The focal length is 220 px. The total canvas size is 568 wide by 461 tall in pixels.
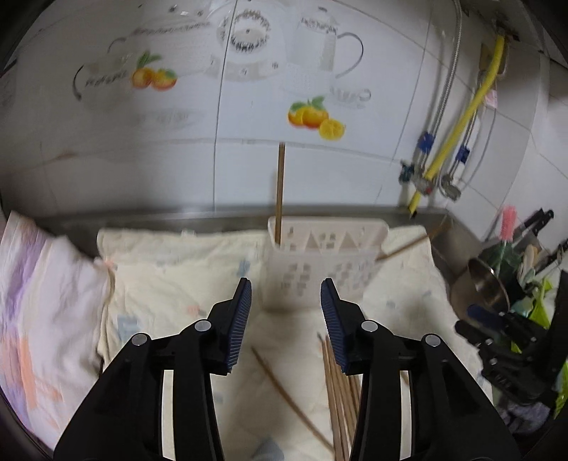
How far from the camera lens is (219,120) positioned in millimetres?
265

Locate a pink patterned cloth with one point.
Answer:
[32,312]

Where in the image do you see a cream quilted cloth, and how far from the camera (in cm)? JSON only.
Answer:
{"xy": [178, 270], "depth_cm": 33.8}

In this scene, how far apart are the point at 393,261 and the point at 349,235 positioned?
0.223 meters

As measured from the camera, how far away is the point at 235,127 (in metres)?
0.279

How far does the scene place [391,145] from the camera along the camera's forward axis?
36.6 centimetres

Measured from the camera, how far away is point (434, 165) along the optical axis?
407 mm

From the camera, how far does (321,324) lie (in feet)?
1.083

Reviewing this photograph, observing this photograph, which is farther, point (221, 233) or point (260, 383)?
point (221, 233)

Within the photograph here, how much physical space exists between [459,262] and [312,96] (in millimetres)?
604

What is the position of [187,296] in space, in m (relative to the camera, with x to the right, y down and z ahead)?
(-0.160, 0.111, 0.318)

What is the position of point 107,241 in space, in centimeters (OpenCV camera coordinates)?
(-28.3, 2.0, 26.0)

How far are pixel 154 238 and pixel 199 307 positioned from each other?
129mm

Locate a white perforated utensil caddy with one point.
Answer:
(325, 251)

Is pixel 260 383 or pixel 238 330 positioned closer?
pixel 238 330

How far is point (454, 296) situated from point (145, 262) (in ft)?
2.135

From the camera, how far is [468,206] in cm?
48.0

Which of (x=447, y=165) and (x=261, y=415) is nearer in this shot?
(x=261, y=415)

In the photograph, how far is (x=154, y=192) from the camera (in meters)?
0.299

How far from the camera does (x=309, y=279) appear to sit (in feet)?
0.955
